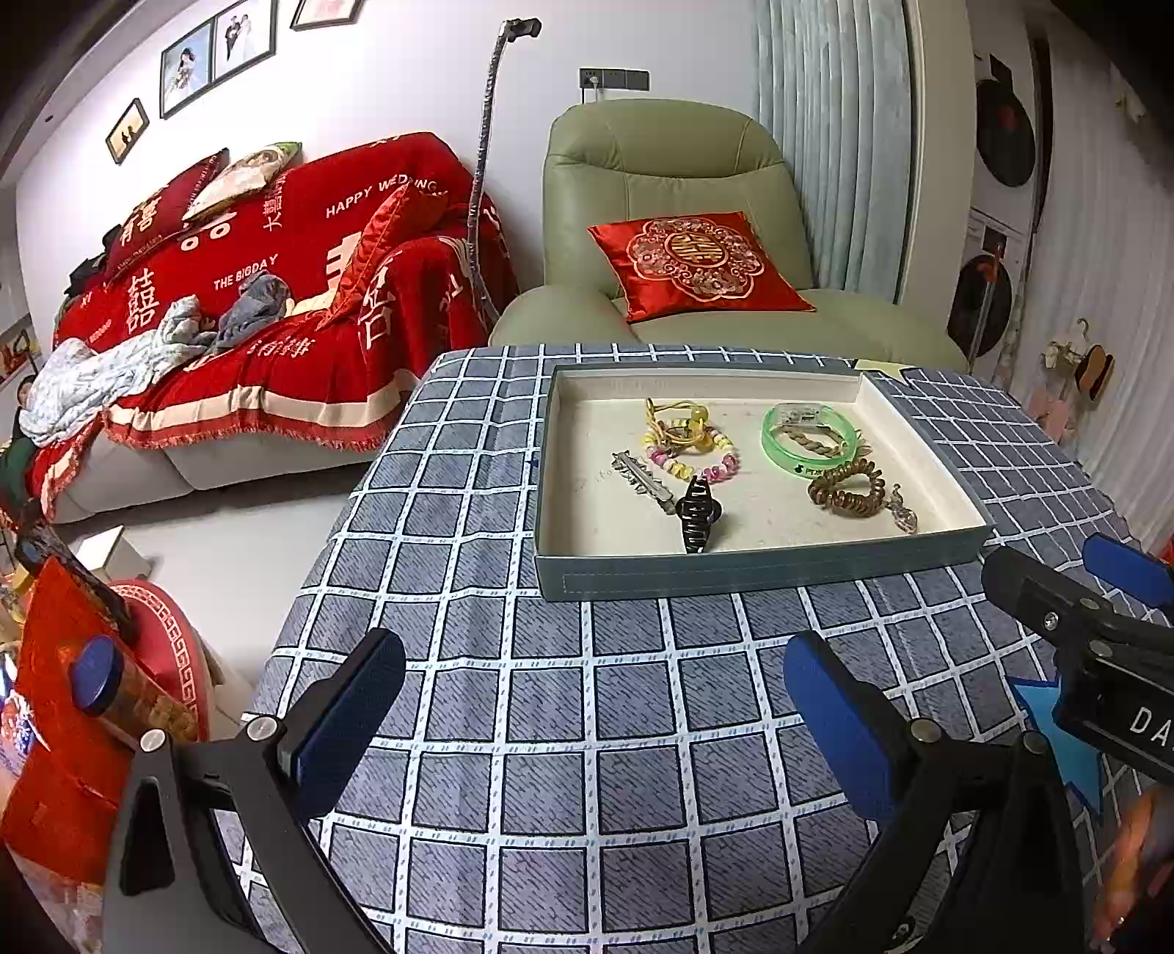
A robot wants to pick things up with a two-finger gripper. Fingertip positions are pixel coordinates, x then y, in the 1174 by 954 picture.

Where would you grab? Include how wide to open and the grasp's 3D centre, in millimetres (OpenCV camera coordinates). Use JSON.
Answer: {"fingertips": [[759, 457], [861, 454]], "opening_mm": 89, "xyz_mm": [161, -34, 300]}

